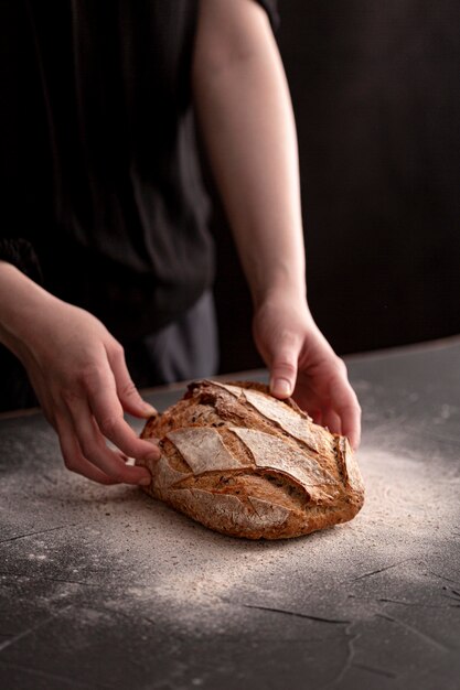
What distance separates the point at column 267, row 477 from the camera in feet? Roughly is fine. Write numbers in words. Four feet.
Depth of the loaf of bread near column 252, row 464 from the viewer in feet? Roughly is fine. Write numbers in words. Four feet.
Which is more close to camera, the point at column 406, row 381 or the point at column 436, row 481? The point at column 436, row 481.
